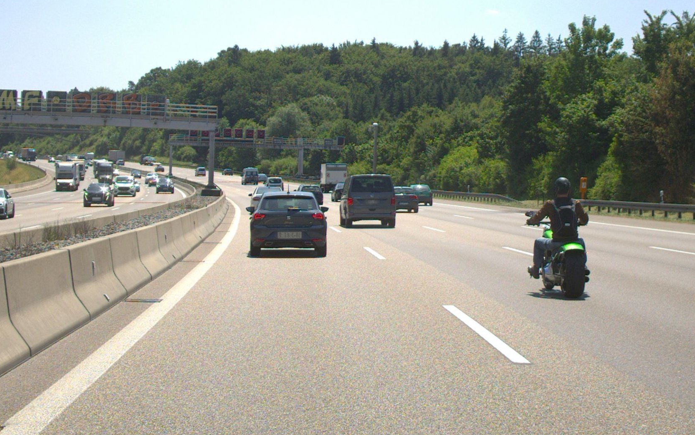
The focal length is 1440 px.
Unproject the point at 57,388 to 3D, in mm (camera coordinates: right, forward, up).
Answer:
(-2159, 10699, -1262)

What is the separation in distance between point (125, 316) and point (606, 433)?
28.0 feet

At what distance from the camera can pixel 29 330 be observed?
41.6 feet

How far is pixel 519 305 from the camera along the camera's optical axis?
723 inches

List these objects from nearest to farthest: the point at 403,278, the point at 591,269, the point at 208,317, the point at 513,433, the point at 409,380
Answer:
the point at 513,433
the point at 409,380
the point at 208,317
the point at 591,269
the point at 403,278

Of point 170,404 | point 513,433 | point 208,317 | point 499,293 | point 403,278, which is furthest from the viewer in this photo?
point 403,278

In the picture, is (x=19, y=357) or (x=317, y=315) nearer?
(x=19, y=357)

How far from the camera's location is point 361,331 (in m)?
15.0

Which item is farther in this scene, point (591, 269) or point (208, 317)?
point (591, 269)

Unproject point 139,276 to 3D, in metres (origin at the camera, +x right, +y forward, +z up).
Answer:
(-2.97, 20.55, -0.84)

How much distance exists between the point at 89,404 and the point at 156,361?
257cm

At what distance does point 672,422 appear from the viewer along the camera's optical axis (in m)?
9.34

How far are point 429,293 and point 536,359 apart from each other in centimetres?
775

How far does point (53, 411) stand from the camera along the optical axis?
9.75 meters

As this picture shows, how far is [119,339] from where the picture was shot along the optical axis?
46.2 feet

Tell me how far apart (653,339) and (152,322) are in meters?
5.40

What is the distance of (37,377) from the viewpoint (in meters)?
11.3

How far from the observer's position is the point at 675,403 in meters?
10.2

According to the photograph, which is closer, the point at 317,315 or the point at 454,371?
the point at 454,371

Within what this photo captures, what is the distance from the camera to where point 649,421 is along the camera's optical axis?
9.34 m

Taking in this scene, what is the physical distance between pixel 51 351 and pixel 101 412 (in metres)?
3.58

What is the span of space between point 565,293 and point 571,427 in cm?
1099

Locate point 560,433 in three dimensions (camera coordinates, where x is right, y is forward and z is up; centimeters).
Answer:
(132, 895, -133)
